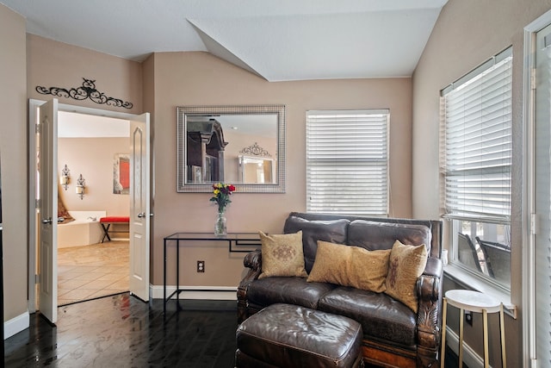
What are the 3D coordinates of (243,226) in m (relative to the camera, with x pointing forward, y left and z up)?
(3.51, 0.37, -0.49)

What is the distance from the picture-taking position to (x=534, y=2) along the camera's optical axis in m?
1.58

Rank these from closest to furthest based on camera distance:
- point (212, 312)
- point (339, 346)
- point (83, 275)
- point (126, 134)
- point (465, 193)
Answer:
point (339, 346), point (465, 193), point (212, 312), point (83, 275), point (126, 134)

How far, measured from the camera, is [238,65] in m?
3.41

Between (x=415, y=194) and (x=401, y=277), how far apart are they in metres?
1.35

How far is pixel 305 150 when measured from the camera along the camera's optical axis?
11.4 ft

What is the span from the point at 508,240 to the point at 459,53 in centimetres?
144

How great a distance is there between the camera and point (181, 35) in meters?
3.11

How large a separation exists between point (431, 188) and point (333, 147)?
1107mm

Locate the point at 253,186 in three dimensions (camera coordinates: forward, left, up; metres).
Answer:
(3.47, 0.25, -0.03)

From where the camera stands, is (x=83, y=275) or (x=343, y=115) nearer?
(x=343, y=115)

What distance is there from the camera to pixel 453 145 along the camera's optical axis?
2.52m

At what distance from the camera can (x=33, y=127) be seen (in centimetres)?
295

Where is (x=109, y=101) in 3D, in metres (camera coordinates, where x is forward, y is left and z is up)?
(3.44, 1.87, 0.93)

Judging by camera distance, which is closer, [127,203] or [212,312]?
[212,312]

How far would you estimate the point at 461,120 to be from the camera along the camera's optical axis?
238 centimetres

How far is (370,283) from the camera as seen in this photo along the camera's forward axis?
2.33 m

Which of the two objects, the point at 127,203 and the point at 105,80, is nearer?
the point at 105,80

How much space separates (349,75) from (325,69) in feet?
0.97

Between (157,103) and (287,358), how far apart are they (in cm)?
300

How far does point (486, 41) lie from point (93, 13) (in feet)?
10.4

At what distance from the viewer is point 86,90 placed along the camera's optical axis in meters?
3.30

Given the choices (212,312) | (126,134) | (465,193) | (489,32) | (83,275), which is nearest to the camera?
(489,32)
